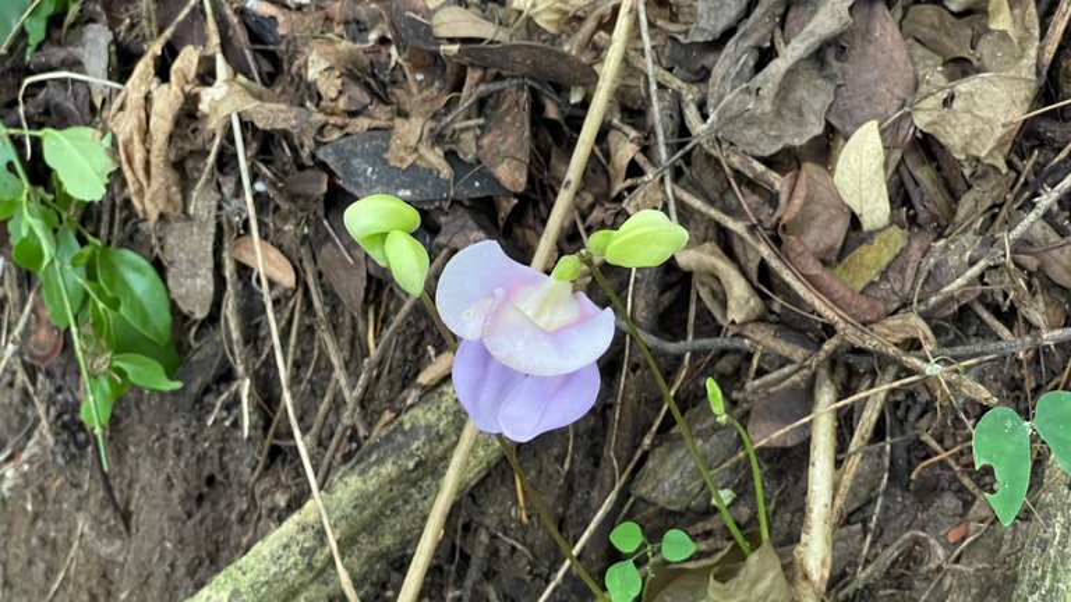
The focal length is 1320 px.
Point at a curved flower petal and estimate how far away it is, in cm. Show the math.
Position in the image: (545, 343)
Edge pixels: (483, 336), (612, 337)
Span in pixels = √((612 - 483)² + (337 - 336)²) = 129 px
Real span ≈ 2.9 cm
Depth = focal length · real span / span in pixels = 1320 · 2.9 / 129 = 29.7 cm
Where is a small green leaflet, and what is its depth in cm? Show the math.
Position in the image: (1004, 459)
Edge pixels: (999, 407), (1011, 521)
Span in pixels = √((1011 - 999)² + (521 - 407)²) = 115 px
Real span ≈ 2.6 cm
Depth = focal length · real span / span in pixels = 1320 · 2.6 / 115 = 29.8 cm
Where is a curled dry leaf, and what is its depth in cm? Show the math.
Position in the image: (863, 177)
Edge pixels: (859, 127), (869, 230)
Span in pixels = √((869 - 859)² + (230 - 127)²) = 103 px
Real span ≈ 2.9 cm
Depth = focal length · real span / span in pixels = 1320 · 2.9 / 103 = 37.2 cm
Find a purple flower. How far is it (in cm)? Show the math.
Position in the image: (520, 343)
Edge pixels: (466, 248), (566, 424)
Span in pixels = √((566 - 466)² + (424 - 248)²) = 202 px
Real span ≈ 4.5 cm
Depth = focal length · real span / span in pixels = 1320 · 4.5 / 202 = 29.4 cm
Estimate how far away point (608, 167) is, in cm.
38.7
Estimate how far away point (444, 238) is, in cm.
38.5
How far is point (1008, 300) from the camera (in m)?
0.35
